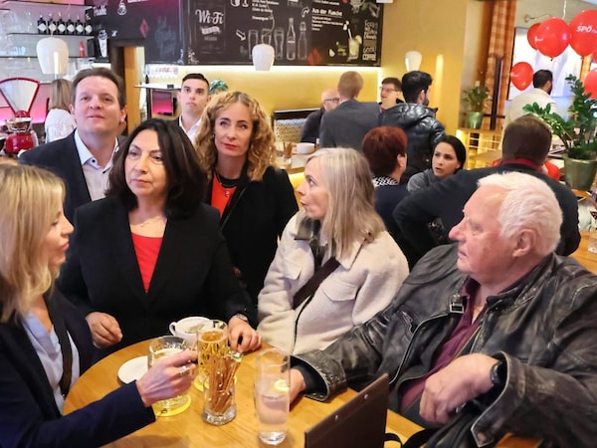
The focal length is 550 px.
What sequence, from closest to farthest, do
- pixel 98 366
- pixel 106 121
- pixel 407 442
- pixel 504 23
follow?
pixel 407 442, pixel 98 366, pixel 106 121, pixel 504 23

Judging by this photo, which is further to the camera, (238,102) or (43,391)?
(238,102)

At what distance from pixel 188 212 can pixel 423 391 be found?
39.7 inches

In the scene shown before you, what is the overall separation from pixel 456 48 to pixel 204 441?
7.41 meters

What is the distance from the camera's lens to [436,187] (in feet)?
8.86

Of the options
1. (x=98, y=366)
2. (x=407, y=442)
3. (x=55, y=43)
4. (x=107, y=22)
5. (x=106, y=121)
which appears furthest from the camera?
(x=107, y=22)

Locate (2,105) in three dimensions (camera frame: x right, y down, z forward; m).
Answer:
(-3.45, -1.39, 6.36)

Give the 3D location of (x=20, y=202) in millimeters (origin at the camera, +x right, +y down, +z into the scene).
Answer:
(-612, -47, 1200)

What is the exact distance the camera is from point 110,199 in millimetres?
1941

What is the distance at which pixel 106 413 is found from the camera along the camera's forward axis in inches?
48.1

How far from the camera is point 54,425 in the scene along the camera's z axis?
122 cm

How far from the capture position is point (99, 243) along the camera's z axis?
187 centimetres

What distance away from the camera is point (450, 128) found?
796cm

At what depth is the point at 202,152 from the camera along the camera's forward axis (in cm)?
254

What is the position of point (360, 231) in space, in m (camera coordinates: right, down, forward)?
(0.22, 0.03, 1.98)

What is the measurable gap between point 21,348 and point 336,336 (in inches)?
40.6

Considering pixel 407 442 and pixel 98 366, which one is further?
pixel 98 366

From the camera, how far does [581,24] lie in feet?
19.1

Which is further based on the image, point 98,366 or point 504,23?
point 504,23

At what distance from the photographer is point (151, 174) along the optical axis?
1875mm

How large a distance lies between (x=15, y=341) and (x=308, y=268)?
1.07m

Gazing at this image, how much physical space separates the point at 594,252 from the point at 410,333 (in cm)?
182

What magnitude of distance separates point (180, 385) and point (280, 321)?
78 cm
